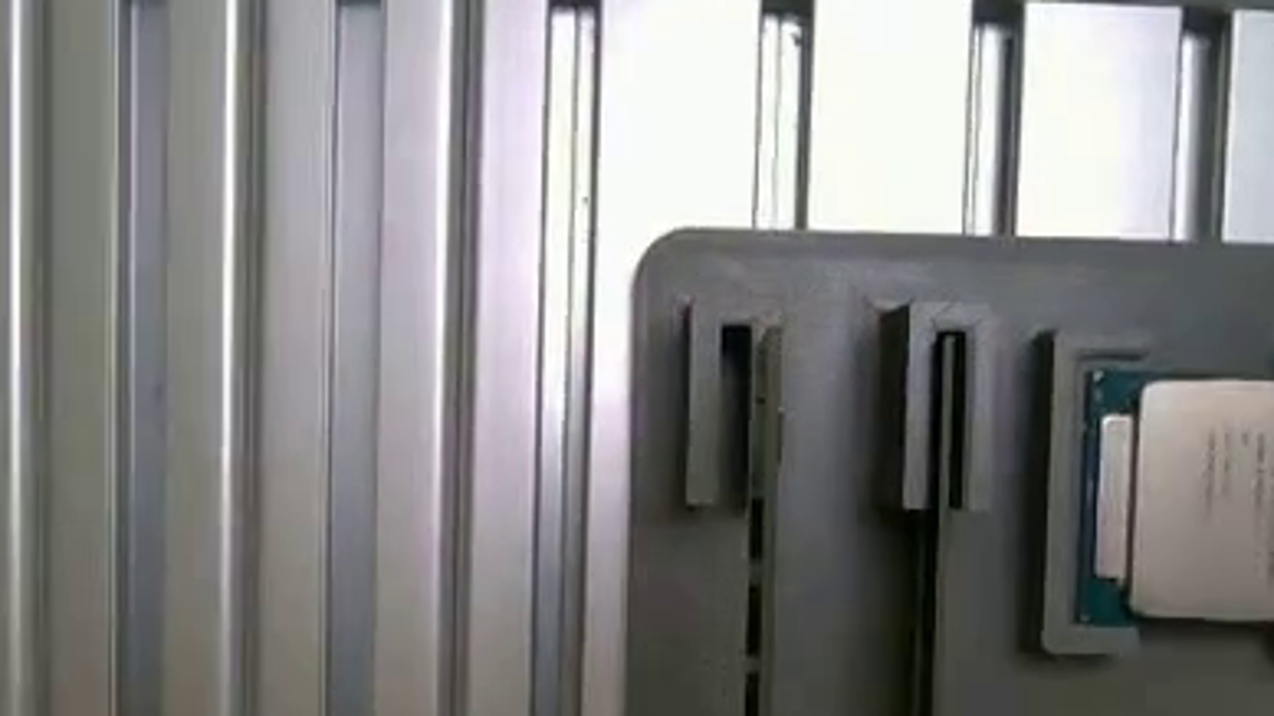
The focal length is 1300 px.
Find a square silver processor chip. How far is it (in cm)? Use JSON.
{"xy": [1242, 458], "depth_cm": 22.4}
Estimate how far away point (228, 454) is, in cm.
24.3
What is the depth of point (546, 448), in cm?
24.4
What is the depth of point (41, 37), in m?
0.239
